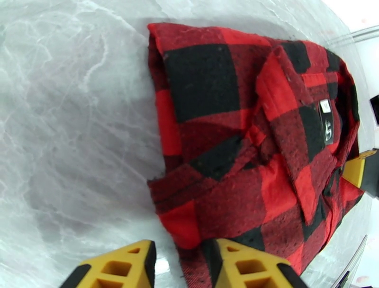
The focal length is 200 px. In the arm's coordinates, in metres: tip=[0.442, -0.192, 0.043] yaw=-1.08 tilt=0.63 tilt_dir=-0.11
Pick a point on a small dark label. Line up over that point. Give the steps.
Small dark label: at (327, 126)
Spot straight below the gripper: (179, 235)
Offset right in the image: about 0.156 m
Offset up in the image: about 0.074 m
Image right, in the arm's axes = (cos(yaw), sin(yaw)) = (cos(-1.08), sin(-1.08)) = (0.471, -0.882)
Image up, in the arm's axes = (-sin(yaw), cos(yaw)) = (0.882, 0.471)
Move = offset right * image right + offset up * image up = 0.156 * (0.471, -0.882) + 0.074 * (0.882, 0.471) = (0.139, -0.103) m
Target = tip + move = (0.442, -0.192) + (0.139, -0.103) = (0.581, -0.295) m
Length of the move = sqrt(0.139^2 + (-0.103)^2) = 0.173 m
Lined up before the move (within 0.02 m)? 0.173 >= 0.02, so no
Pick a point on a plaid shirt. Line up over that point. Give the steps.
Plaid shirt: at (246, 157)
Spot straight below the gripper: (179, 235)
Offset right in the image: about 0.041 m
Offset up in the image: about 0.045 m
Image right, in the arm's axes = (cos(yaw), sin(yaw)) = (cos(-1.08), sin(-1.08)) = (0.471, -0.882)
Image up, in the arm's axes = (-sin(yaw), cos(yaw)) = (0.882, 0.471)
Move = offset right * image right + offset up * image up = 0.041 * (0.471, -0.882) + 0.045 * (0.882, 0.471) = (0.059, -0.015) m
Target = tip + move = (0.442, -0.192) + (0.059, -0.015) = (0.501, -0.207) m
Length of the move = sqrt(0.059^2 + (-0.015)^2) = 0.061 m
Lined up before the move (within 0.02 m)? 0.061 >= 0.02, so no
